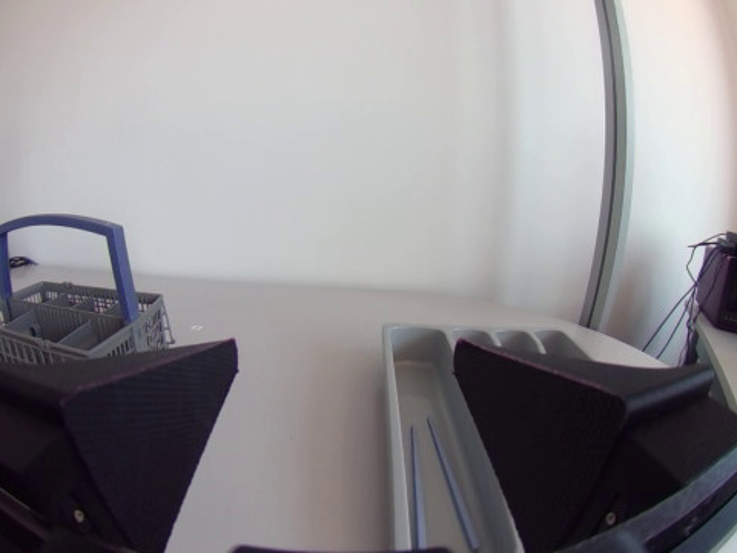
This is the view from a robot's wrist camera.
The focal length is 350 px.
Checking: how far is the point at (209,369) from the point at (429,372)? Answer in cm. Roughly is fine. 41 centimetres.
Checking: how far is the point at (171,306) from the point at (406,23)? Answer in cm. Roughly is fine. 81 centimetres.
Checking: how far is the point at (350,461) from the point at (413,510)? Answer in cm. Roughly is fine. 8 centimetres.
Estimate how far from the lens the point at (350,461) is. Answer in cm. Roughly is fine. 29 centimetres.
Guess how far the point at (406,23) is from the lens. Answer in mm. 660 millimetres.
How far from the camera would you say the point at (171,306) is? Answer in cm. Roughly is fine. 60 centimetres.
